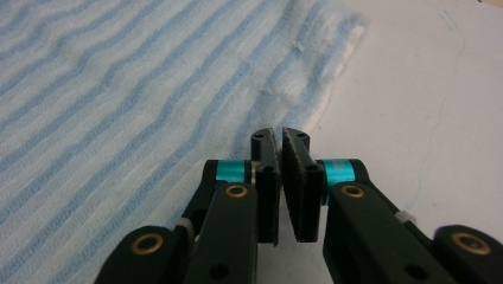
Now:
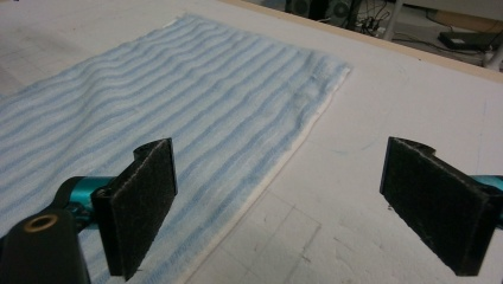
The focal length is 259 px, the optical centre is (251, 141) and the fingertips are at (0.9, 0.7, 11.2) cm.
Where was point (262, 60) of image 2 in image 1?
[205, 11]
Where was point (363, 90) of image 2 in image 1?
[388, 75]
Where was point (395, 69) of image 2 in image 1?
[440, 24]
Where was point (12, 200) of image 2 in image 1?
out of view
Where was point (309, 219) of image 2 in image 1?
out of view
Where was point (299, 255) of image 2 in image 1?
out of view
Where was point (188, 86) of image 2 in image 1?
[51, 81]
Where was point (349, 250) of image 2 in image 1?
out of view
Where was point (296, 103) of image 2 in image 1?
[263, 114]
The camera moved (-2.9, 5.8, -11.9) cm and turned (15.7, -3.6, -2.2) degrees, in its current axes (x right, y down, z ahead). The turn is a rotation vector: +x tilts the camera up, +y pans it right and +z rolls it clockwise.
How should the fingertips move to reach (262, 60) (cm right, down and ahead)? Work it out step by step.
Match in image 1: (205, 11)
Lens distortion: small
With the camera's turn undone = (205, 11) rotated by (-15.7, 3.6, 2.2) degrees = (228, 90)
Shift in x = 228 - 262 = -34 px
Pixels from centre = 228 - 251 = -23 px
Depth = (focal length * move right - pixels from centre * move ahead) / shift = (259 * (-2.9) - (-23) * (-11.9)) / (-34) = (-751.1 - 273.7) / (-34) = -1024.8 / (-34) = 30.1 cm
Right of the camera = (x - centre x) * depth / focal length = (262 - 251) * 30.1 / 259 = 1.3 cm
Down from the camera = (y - centre y) * depth / focal length = (60 - 141) * 30.1 / 259 = -9.4 cm
Offset = (right, down, depth) - fingertips = (1.3, -9.4, 30.1) - (0.9, 0.7, 11.2) = (0.4, -10.1, 18.9) cm
Between the fingers? no
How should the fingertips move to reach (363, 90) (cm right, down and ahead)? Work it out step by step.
Match in image 1: (388, 75)
Lens distortion: small
With the camera's turn undone = (388, 75) rotated by (-15.7, 3.6, 2.2) degrees = (406, 152)
Shift in y = 152 - 90 = 62 px
Pixels from centre = 152 - 141 = 11 px
Depth = (focal length * move down - pixels from centre * move ahead) / shift = (259 * 5.8 - 11 * (-11.9)) / 62 = (1502.2 - (-130.9)) / 62 = 1633.1 / 62 = 26.3 cm
Right of the camera = (x - centre x) * depth / focal length = (363 - 251) * 26.3 / 259 = 11.4 cm
Down from the camera = (y - centre y) * depth / focal length = (90 - 141) * 26.3 / 259 = -5.2 cm
Offset = (right, down, depth) - fingertips = (11.4, -5.2, 26.3) - (0.9, 0.7, 11.2) = (10.5, -5.9, 15.1) cm
Between the fingers? no
